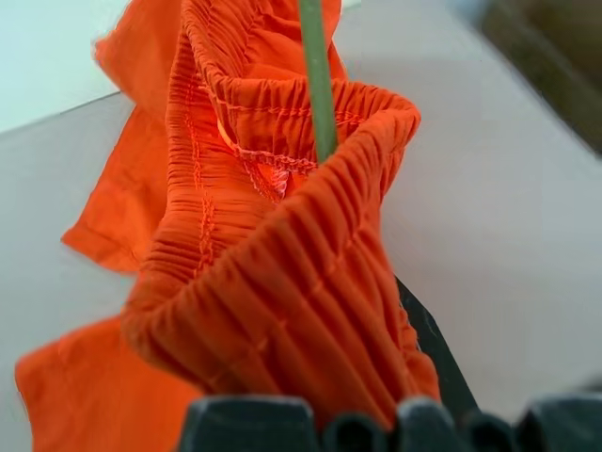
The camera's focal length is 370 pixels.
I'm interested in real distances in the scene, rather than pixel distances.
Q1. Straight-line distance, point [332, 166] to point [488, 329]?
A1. 8.8 inches

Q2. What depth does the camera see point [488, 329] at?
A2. 10.2 inches

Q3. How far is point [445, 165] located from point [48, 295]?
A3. 14.0 inches

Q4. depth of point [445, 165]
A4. 13.0 inches

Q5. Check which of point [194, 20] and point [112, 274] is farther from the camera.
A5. Point [112, 274]

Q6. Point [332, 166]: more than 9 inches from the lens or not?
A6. No

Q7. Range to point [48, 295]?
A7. 11.9 inches

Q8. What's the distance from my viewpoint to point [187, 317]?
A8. 3.1 inches

